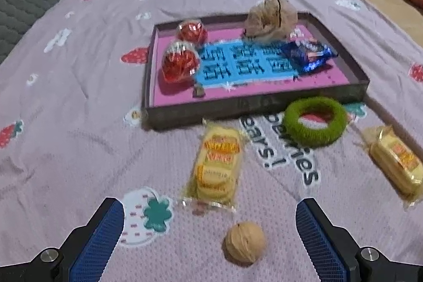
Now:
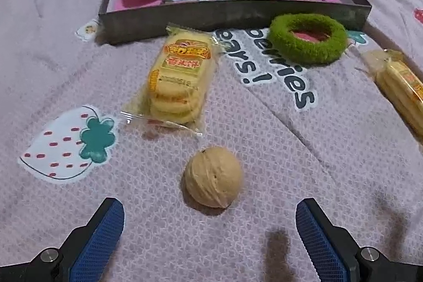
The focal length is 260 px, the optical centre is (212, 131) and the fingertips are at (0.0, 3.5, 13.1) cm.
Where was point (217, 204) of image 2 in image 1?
[248, 260]
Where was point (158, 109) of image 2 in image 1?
[203, 193]
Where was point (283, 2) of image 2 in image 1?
[295, 91]
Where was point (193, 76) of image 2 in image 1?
[228, 169]
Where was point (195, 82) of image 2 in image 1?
[229, 174]
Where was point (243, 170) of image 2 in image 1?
[265, 235]
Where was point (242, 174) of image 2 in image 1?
[265, 238]
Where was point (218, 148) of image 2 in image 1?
[248, 221]
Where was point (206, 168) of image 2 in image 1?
[241, 237]
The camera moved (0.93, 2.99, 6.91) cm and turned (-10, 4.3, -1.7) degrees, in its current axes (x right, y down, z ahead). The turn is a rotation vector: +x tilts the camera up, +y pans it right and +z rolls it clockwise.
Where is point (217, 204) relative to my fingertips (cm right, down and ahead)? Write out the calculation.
Match in image 1: (248, 260)
Lens distortion: too large to triangulate
Depth by eye ≈ 13.9 cm
Right of the camera = (x − centre x) × depth ÷ focal length = (217 − 212) × 13.9 ÷ 260 = 0.3 cm
Down from the camera = (y − centre y) × depth ÷ focal length = (204 − 131) × 13.9 ÷ 260 = 3.9 cm
Offset = (right, down, depth) − fingertips = (0.3, 3.9, 13.9) − (0.0, 3.5, 13.1) = (0.3, 0.4, 0.8) cm
Between the fingers? maybe
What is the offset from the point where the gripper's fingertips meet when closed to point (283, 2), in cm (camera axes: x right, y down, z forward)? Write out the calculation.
Match in image 1: (295, 91)
Lens distortion: too large to triangulate
Depth by eye ≈ 23.0 cm
Right of the camera ≈ 7.1 cm
Down from the camera ≈ -12.9 cm
Offset = (right, down, depth) − fingertips = (7.1, -12.9, 23.0) − (0.0, 3.5, 13.1) = (7.1, -16.4, 9.9) cm
Between the fingers? no
